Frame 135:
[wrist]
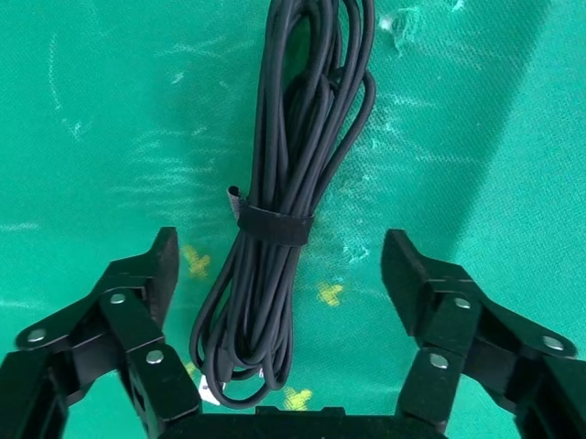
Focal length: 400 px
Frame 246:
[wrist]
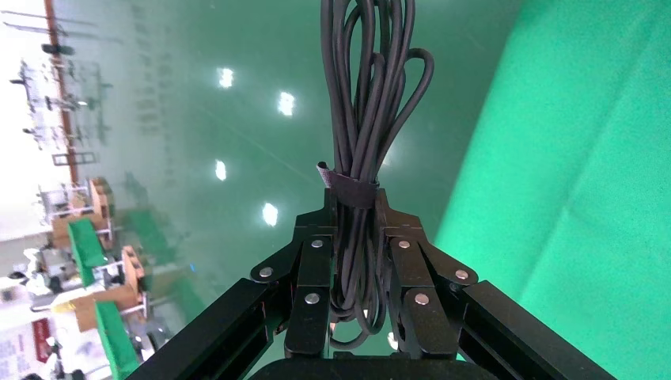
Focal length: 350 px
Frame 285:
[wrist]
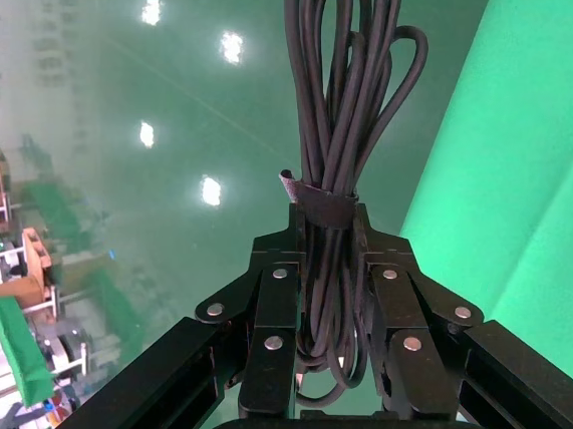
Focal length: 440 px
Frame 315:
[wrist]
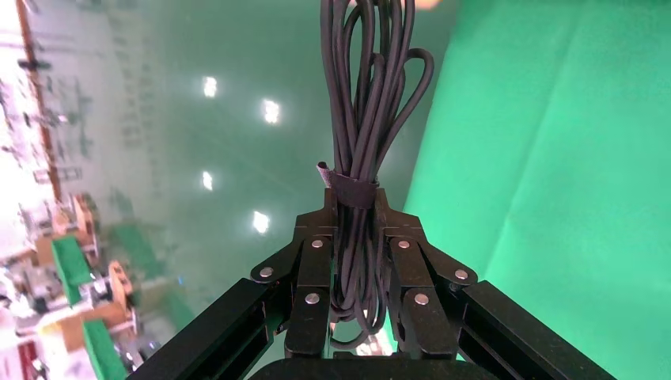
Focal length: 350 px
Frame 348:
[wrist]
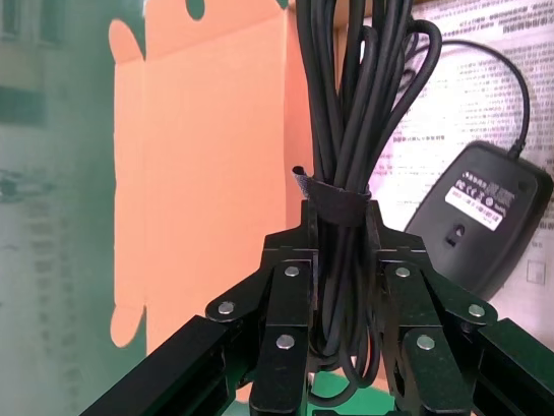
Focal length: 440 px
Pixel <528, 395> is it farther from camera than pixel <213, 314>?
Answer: no
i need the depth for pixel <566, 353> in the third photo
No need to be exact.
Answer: around 14in
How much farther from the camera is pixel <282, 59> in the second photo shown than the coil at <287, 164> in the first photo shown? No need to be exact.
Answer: 18in
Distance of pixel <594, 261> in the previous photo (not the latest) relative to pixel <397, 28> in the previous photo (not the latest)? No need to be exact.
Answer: around 12in
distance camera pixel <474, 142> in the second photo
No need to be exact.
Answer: around 15in
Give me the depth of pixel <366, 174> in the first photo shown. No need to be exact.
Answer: around 7in
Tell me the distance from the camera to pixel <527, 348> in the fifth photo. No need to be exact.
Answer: around 4in
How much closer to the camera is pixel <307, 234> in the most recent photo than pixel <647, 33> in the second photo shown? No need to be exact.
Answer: 5in
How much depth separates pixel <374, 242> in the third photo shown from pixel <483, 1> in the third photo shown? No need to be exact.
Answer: around 8in
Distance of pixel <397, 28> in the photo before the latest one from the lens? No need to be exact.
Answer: around 5in
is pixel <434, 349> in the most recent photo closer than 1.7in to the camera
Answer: no
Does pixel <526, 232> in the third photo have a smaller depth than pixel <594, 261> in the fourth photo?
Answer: no
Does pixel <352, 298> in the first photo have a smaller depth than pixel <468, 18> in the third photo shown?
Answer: yes
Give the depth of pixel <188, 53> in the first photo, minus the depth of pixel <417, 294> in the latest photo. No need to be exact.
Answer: 2in
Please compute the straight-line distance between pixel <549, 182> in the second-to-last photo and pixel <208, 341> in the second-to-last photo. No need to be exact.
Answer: around 13in
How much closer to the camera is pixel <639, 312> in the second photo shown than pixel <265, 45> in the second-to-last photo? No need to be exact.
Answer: 9in
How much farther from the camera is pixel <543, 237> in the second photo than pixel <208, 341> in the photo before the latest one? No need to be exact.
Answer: 11in
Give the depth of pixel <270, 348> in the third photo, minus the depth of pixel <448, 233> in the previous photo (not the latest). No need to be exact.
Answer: -12in
